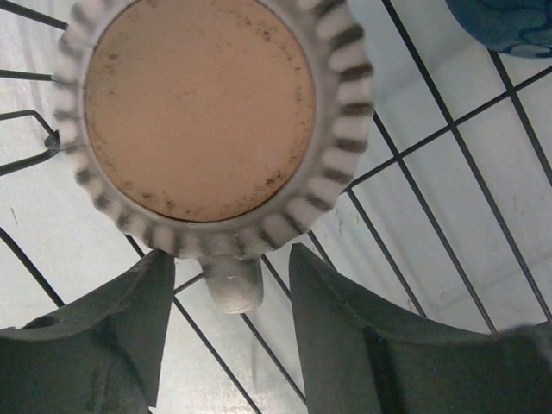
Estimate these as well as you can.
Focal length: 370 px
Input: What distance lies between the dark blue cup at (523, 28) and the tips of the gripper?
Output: Something like 12.9 cm.
